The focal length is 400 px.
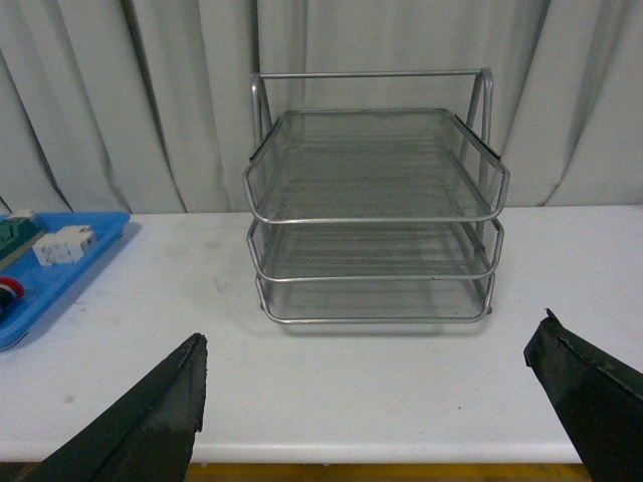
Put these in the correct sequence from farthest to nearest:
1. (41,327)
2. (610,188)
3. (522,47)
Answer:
(610,188) > (522,47) > (41,327)

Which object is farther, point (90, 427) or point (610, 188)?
point (610, 188)

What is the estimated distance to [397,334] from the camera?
465 millimetres

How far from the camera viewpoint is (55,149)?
657 millimetres

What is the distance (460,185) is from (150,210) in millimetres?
536

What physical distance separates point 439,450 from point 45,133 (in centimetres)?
72.1

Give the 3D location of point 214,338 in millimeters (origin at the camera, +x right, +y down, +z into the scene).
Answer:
(-125, 109, 466)

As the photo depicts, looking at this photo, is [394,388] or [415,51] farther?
[415,51]

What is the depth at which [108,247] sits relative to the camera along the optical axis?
2.046ft

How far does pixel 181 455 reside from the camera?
85 mm

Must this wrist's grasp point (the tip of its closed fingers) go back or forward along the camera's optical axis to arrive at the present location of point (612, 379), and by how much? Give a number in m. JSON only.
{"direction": "back", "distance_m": 0.025}

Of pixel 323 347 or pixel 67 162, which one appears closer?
pixel 323 347

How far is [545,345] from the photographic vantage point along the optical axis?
0.096 metres

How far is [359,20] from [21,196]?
65.0 cm

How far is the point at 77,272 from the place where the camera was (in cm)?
55.6

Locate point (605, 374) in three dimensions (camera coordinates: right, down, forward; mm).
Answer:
(55, 25, 76)

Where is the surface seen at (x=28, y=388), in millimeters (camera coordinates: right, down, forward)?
(-305, 148, 412)

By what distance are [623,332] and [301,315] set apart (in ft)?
1.225

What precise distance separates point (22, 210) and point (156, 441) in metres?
0.806

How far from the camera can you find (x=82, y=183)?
2.269 feet

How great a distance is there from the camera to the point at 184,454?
0.087 m

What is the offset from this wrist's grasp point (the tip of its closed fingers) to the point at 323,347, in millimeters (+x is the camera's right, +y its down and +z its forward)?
(-7, 92, 349)

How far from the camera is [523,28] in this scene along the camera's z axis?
0.554 meters

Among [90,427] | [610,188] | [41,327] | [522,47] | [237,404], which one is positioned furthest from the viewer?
[610,188]

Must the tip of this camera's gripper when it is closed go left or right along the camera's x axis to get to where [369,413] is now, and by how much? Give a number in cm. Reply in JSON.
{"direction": "right", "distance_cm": 3.7}

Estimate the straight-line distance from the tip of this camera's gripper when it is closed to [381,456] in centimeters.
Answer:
29.2

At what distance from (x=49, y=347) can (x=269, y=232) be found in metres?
0.287
